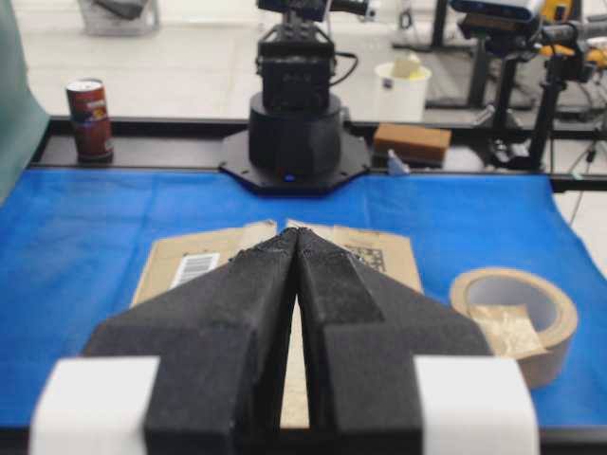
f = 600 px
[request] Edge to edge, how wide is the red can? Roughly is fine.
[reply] 2 inches
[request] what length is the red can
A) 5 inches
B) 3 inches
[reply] A) 5 inches
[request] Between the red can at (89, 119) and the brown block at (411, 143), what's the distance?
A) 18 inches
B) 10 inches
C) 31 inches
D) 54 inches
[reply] A) 18 inches
